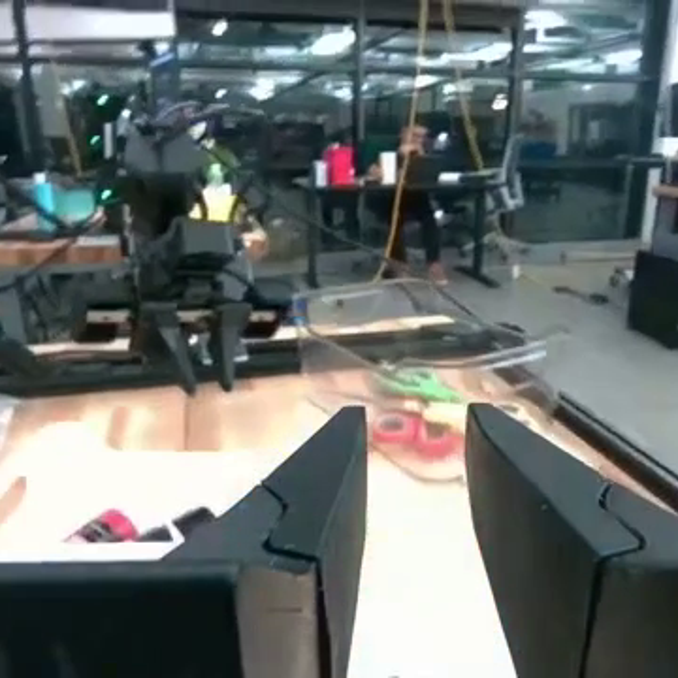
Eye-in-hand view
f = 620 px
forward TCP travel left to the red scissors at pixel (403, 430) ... 37.9 centimeters.
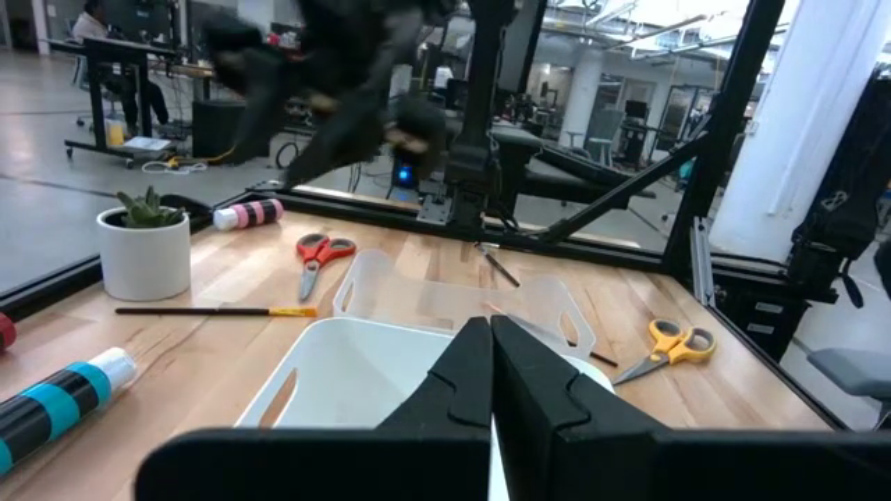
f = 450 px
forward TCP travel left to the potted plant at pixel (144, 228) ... 29.5 centimeters.
